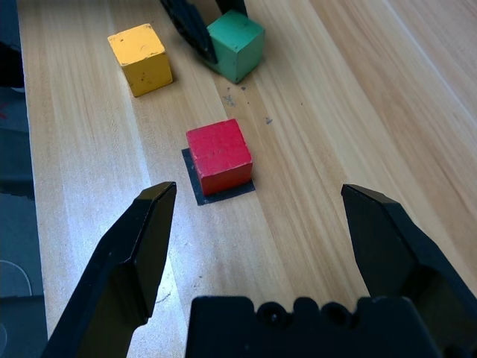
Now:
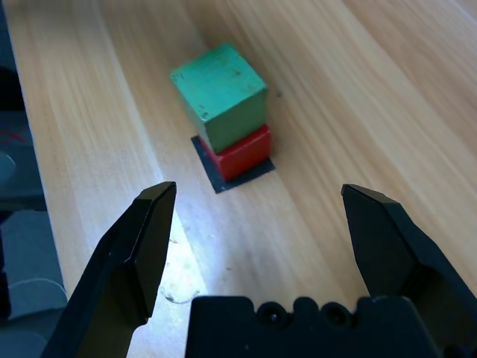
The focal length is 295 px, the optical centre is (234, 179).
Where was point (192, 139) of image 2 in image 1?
[183, 151]
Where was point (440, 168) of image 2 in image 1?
hidden
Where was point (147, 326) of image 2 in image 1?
hidden
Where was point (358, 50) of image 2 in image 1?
[344, 91]
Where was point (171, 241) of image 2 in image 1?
hidden
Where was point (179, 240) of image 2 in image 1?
hidden
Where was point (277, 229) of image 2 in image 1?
[250, 245]
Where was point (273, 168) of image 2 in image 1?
[254, 189]
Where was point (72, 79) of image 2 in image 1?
[75, 75]
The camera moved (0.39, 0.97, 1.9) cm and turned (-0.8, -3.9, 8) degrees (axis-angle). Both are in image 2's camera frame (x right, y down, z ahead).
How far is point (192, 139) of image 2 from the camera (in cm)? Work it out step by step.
Match in image 1: (183, 151)
Lens distortion: small
Without the rotation = (183, 151) rotated by (0.8, 3.9, -8) degrees = (200, 153)
Shift in y = 153 - 139 = 14 px
Pixels from centre = 153 - 179 = -26 px
Depth = (focal length * move down - pixels from centre * move ahead) / shift = (295 * 0.97 - (-26) * 1.9) / 14 = (286.15 - (-49.4)) / 14 = 335.55 / 14 = 24.0 cm
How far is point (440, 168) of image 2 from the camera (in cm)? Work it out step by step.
Match in image 1: hidden, so can't triangulate
Depth by eye: about 21.8 cm
